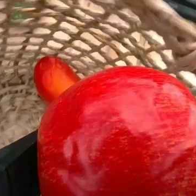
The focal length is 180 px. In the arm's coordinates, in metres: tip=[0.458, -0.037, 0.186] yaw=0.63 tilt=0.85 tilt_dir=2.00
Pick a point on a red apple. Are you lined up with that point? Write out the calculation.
Red apple: pixel (129, 130)
Where the gripper would land, going straight down: (117, 128)
Gap right in the image ≈ -0.011 m (measured parallel to the ground, though from here the point appears right of the landing spot)
Gap up in the image ≈ -0.015 m
Image right, in the arm's axes = (cos(yaw), sin(yaw)) = (cos(0.63), sin(0.63)) = (0.808, 0.589)
Image up, in the arm's axes = (-sin(yaw), cos(yaw)) = (-0.589, 0.808)
Move = gap right * image right + gap up * image up = -0.011 * (0.808, 0.589) + (-0.015) * (-0.589, 0.808) = (0.000, -0.019) m
New position = tip + move = (0.458, -0.037) + (0.000, -0.019) = (0.458, -0.056) m
Distance to move = sqrt(0.000^2 + (-0.019)^2) = 0.019 m
Lined up (within 0.02 m)? 0.019 < 0.02, so yes
